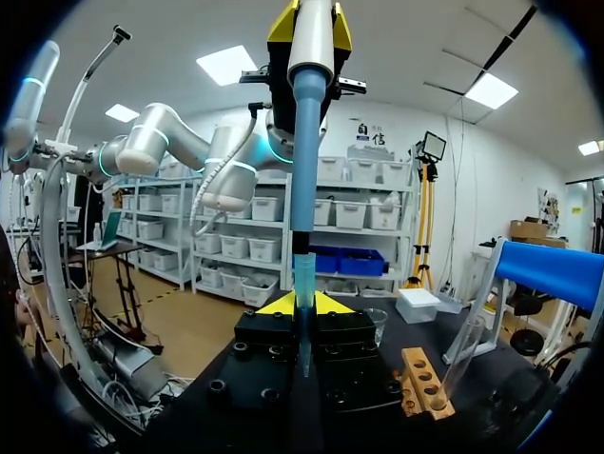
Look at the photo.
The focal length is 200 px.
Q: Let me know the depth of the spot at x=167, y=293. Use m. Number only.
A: 2.0
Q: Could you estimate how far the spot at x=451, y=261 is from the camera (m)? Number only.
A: 2.1
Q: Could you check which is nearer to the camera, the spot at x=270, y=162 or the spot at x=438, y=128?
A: spot at x=270, y=162
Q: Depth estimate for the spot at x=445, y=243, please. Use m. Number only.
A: 2.1
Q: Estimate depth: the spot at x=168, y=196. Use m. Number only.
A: 2.1
